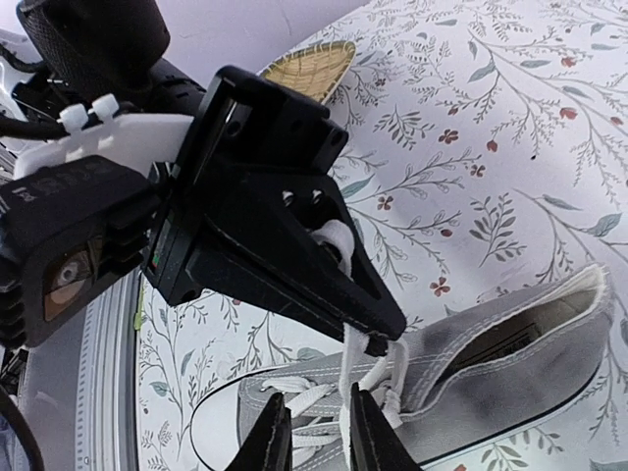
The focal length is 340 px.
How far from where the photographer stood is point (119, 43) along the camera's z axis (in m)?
0.109

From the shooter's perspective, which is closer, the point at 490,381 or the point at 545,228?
the point at 490,381

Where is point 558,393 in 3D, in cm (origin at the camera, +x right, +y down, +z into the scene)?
(10.5, 7.0, 10.7)

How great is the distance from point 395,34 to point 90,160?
1.398ft

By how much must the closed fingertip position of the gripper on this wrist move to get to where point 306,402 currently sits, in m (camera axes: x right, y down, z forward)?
(-0.005, 0.026, 0.048)

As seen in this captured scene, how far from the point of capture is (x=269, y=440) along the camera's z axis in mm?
67

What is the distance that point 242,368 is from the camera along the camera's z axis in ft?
0.801

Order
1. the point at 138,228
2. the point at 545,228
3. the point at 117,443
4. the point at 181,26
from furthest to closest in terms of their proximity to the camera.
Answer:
the point at 181,26
the point at 117,443
the point at 545,228
the point at 138,228

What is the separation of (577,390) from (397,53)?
379mm

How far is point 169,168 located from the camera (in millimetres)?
118

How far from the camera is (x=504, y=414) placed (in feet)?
0.374

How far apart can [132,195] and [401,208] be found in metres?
0.202

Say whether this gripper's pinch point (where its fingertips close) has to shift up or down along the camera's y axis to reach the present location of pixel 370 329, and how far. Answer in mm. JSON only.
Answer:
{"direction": "up", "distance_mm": 20}

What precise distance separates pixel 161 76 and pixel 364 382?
0.569ft

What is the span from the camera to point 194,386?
25.9 centimetres

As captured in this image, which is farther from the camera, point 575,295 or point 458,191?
point 458,191

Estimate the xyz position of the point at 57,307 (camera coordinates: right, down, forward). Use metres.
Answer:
(-0.064, 0.018, 0.064)

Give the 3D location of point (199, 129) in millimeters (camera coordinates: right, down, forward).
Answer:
(-41, -36, 109)

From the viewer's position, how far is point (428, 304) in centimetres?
19.7

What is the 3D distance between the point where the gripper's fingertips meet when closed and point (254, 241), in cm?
5.5

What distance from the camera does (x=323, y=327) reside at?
0.370 ft

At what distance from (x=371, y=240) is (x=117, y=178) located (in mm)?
194

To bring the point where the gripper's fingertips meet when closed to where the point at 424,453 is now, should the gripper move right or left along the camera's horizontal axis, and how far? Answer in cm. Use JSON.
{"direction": "right", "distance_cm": 4.8}

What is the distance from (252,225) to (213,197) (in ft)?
0.055

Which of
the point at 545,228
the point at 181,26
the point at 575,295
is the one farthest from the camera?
the point at 181,26

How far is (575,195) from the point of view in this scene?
172 millimetres

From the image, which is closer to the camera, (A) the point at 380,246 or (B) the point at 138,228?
(B) the point at 138,228
